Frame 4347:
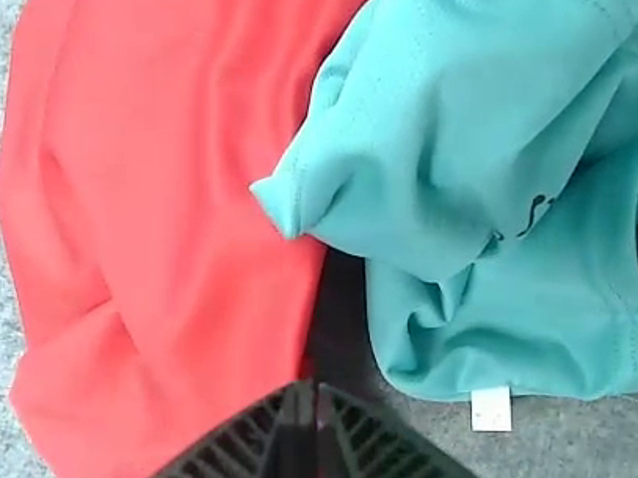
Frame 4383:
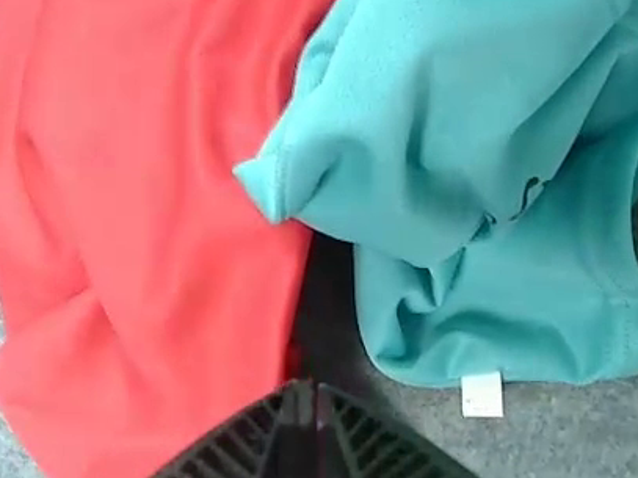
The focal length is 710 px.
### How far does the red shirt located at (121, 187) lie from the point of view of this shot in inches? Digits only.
8.8

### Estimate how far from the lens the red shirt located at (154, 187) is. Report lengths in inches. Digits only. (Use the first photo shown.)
9.1

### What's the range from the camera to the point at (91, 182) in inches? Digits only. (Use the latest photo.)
9.0

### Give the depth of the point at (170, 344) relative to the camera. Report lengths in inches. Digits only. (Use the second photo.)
8.7

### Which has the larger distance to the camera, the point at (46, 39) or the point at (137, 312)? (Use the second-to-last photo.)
point at (46, 39)

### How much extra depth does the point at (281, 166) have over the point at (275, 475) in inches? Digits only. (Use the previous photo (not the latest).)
3.5

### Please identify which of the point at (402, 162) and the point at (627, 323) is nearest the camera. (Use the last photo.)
point at (402, 162)

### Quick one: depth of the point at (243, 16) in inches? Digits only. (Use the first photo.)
9.1

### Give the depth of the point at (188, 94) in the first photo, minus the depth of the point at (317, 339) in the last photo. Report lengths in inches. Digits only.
-1.5

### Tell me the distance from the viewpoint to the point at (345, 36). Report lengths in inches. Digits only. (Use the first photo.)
8.4

